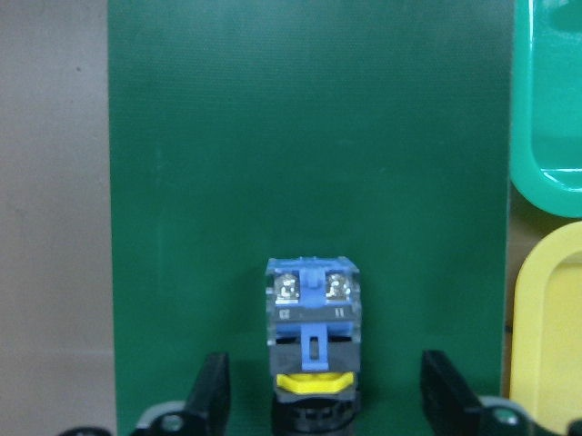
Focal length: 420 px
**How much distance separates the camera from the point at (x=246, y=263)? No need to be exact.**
The picture puts the point at (x=246, y=263) at a depth of 156 mm.

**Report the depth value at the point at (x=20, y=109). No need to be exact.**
In this image, the depth of the point at (x=20, y=109) is roughly 221 mm.

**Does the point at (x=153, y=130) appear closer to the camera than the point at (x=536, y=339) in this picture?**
Yes

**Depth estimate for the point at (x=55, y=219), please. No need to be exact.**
The estimated depth of the point at (x=55, y=219) from the camera is 225 mm.

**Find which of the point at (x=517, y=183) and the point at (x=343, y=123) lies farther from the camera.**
Comparing how far the point at (x=517, y=183) and the point at (x=343, y=123) are from the camera, the farther is the point at (x=517, y=183).

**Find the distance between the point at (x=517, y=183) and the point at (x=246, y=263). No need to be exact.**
The real-world distance between the point at (x=517, y=183) and the point at (x=246, y=263) is approximately 135 mm.

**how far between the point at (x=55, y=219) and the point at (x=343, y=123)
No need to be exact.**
The distance from the point at (x=55, y=219) to the point at (x=343, y=123) is 167 mm.

